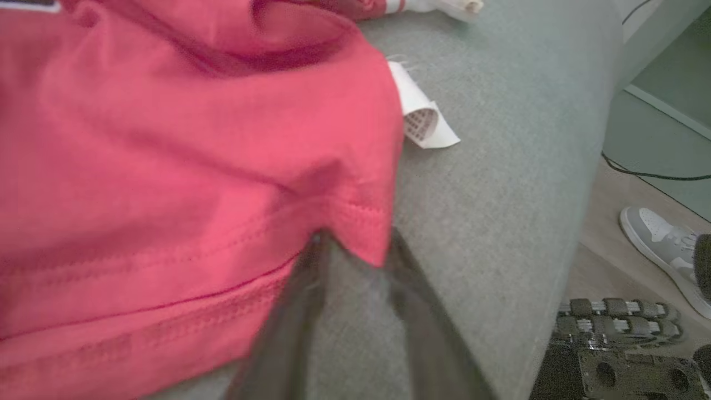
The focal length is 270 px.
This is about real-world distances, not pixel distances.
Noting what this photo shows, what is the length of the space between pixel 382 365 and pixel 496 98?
16.2 centimetres

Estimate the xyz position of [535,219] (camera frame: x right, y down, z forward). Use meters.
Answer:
(0.096, 0.004, 0.144)

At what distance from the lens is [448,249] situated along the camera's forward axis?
121mm

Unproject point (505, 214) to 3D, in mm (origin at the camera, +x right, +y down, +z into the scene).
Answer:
(77, 1, 138)

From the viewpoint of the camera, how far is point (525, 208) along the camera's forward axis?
0.144m

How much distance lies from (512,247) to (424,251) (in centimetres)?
5.1

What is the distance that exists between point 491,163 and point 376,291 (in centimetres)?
9.5

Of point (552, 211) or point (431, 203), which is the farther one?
point (552, 211)

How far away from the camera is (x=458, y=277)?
0.118 metres

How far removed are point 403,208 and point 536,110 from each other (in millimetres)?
127

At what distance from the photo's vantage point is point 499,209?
137mm

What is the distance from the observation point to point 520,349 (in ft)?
0.380

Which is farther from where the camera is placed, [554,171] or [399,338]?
[554,171]

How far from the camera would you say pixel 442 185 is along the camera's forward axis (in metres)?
0.131

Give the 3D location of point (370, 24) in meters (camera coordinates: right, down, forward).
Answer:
(0.008, -0.109, 0.156)

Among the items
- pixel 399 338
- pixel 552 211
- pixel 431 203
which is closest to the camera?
pixel 399 338

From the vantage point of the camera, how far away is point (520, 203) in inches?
5.66

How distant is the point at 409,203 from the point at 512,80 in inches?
5.01

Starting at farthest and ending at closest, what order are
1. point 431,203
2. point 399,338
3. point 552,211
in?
point 552,211 > point 431,203 > point 399,338

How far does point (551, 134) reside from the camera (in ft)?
0.552

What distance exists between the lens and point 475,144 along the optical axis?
0.482 feet

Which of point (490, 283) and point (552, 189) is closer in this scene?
point (490, 283)

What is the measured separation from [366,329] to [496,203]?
0.299 feet
